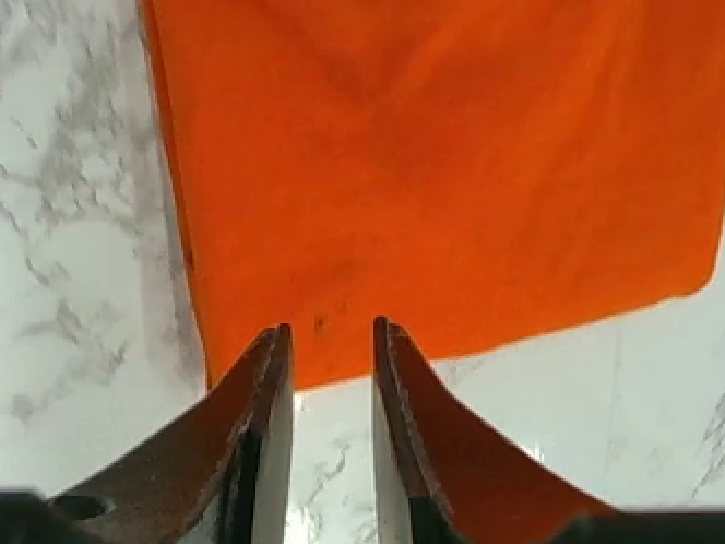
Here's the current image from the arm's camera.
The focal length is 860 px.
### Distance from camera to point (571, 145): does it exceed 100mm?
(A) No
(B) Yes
B

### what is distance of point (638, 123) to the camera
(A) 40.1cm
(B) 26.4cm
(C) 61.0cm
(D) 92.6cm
B

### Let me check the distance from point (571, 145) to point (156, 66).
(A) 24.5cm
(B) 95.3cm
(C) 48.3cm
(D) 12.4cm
D

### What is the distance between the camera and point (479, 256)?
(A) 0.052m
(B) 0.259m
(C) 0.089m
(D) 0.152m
B

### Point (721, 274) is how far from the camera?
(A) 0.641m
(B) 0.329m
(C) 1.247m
B

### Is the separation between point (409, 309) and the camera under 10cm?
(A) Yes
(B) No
B

